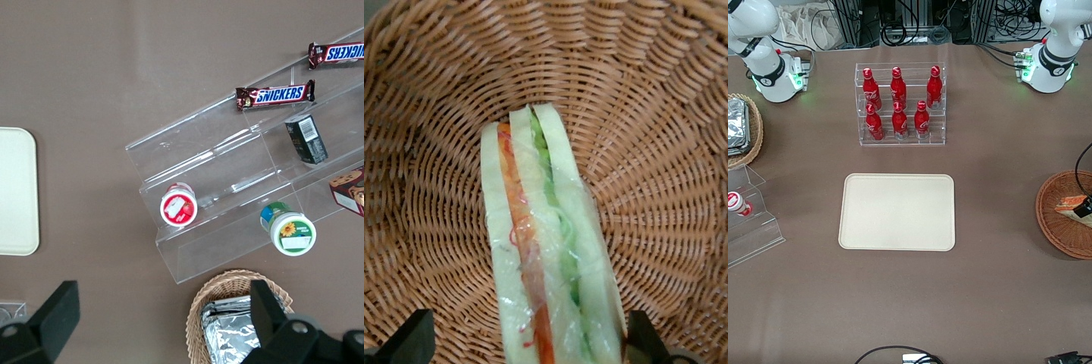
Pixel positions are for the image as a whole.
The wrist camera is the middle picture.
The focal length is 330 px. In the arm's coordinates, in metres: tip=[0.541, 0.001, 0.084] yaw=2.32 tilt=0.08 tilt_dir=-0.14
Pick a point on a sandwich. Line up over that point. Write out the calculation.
Sandwich: at (543, 291)
Spot straight below the gripper: (533, 315)
Gap right in the image ≈ 0.008 m
Gap up in the image ≈ 0.023 m
Image right, in the arm's axes = (cos(yaw), sin(yaw)) = (cos(2.32), sin(2.32)) = (-0.681, 0.732)
Image up, in the arm's axes = (-sin(yaw), cos(yaw)) = (-0.732, -0.681)
Move = gap right · image right + gap up · image up = 0.008 · (-0.681, 0.732) + 0.023 · (-0.732, -0.681) = (-0.022, -0.010) m
Target = tip + move = (0.541, 0.001) + (-0.022, -0.010) = (0.519, -0.009) m
Distance to move = √((-0.022)² + (-0.010)²) = 0.024 m
Lined up before moving (within 0.02 m)? 0.024 ≥ 0.02, so no
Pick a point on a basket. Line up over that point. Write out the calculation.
Basket: at (709, 170)
Spot straight below the gripper: (533, 315)
Gap right in the image ≈ 0.107 m
Gap up in the image ≈ 0.063 m
Image right, in the arm's axes = (cos(yaw), sin(yaw)) = (cos(2.32), sin(2.32)) = (-0.681, 0.732)
Image up, in the arm's axes = (-sin(yaw), cos(yaw)) = (-0.732, -0.681)
Move = gap right · image right + gap up · image up = 0.107 · (-0.681, 0.732) + 0.063 · (-0.732, -0.681) = (-0.119, 0.035) m
Target = tip + move = (0.541, 0.001) + (-0.119, 0.035) = (0.422, 0.036) m
Distance to move = √((-0.119)² + 0.035²) = 0.124 m
Lined up before moving (within 0.02 m)? 0.124 ≥ 0.02, so no
